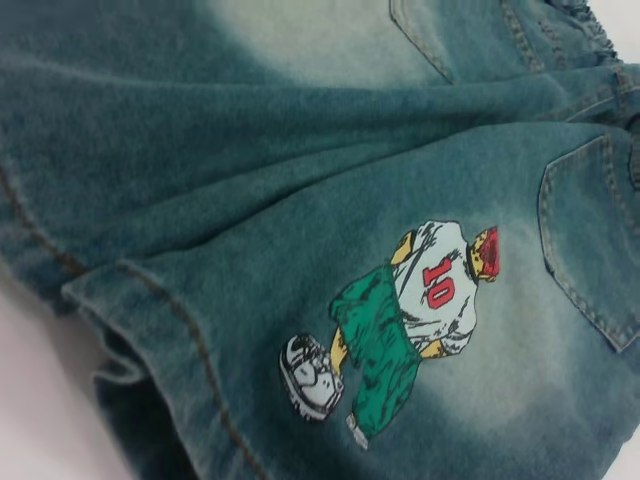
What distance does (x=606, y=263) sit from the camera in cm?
37.1

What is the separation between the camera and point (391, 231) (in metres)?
0.245

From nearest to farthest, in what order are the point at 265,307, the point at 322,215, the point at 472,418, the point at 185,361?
the point at 185,361
the point at 265,307
the point at 322,215
the point at 472,418

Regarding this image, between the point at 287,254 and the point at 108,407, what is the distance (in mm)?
71

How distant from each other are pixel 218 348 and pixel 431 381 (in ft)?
0.351

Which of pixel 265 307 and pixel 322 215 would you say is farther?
pixel 322 215

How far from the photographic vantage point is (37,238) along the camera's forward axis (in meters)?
0.170

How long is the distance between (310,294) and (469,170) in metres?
0.118

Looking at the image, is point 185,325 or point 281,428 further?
point 281,428

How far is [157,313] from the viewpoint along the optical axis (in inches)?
6.23

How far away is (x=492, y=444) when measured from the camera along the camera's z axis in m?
0.248

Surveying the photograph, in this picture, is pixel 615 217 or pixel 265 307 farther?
pixel 615 217

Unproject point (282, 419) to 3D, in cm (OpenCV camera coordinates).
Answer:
(-1.0, 5.6, 19.5)

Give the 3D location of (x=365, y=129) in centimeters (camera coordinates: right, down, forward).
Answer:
(2.3, -5.1, 27.2)

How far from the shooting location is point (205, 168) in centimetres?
21.7

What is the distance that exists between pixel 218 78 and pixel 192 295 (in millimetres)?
111

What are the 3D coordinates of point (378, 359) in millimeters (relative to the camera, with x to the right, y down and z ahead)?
(24, 44, 229)

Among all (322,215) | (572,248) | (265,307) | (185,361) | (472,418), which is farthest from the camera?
(572,248)

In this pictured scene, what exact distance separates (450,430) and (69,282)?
15.3 centimetres

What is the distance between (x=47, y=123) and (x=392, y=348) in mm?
144

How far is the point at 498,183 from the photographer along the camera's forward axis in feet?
0.995

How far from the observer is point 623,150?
437 millimetres

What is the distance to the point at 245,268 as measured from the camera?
0.187 m
